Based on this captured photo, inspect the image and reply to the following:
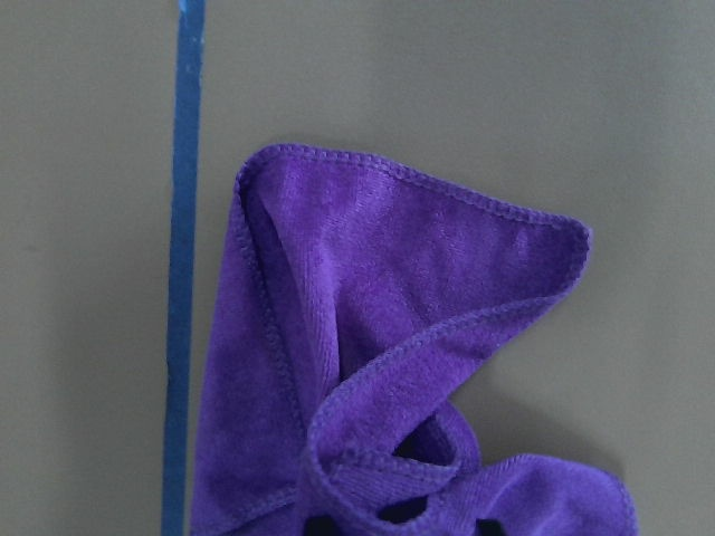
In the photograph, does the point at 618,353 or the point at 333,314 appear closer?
the point at 333,314

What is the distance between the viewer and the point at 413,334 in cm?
19.6

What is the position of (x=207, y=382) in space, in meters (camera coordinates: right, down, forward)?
(-0.059, 0.045, 0.201)

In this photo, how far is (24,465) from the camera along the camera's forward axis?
0.732ft

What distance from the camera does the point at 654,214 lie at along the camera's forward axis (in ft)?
0.639

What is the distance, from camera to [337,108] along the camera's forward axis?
0.195 metres

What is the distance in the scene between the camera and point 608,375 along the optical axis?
0.205m

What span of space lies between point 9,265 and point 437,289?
173 mm

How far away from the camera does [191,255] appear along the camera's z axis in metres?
0.206

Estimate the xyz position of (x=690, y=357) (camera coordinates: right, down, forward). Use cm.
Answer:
(13.0, 3.6, 20.2)

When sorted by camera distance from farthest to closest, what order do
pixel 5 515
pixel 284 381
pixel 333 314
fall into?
pixel 5 515
pixel 284 381
pixel 333 314

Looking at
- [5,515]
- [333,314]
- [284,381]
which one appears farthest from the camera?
[5,515]

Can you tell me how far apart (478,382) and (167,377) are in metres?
0.128

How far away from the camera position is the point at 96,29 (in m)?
0.195

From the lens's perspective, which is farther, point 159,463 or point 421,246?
point 159,463

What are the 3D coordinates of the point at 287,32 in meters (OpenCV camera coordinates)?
(-0.026, -0.087, 0.192)

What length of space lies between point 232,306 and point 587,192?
0.141 meters

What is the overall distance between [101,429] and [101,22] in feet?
0.537

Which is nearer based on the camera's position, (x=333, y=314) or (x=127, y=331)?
(x=333, y=314)

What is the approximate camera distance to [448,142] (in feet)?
0.638

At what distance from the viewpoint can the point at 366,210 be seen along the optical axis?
0.614 ft

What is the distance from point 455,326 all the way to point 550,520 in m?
0.079

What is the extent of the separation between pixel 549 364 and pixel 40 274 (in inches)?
8.20
